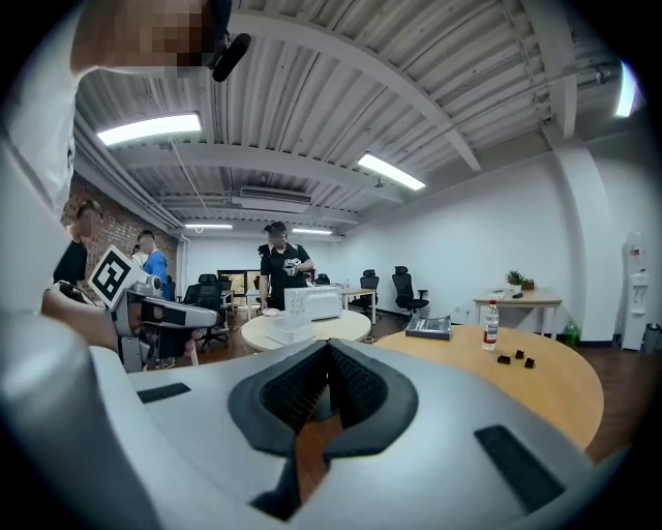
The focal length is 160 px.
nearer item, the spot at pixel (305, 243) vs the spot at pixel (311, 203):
the spot at pixel (311, 203)
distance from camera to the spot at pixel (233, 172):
7.7 feet
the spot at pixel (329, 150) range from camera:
6.9 feet
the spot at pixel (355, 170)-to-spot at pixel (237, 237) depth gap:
6.4 feet
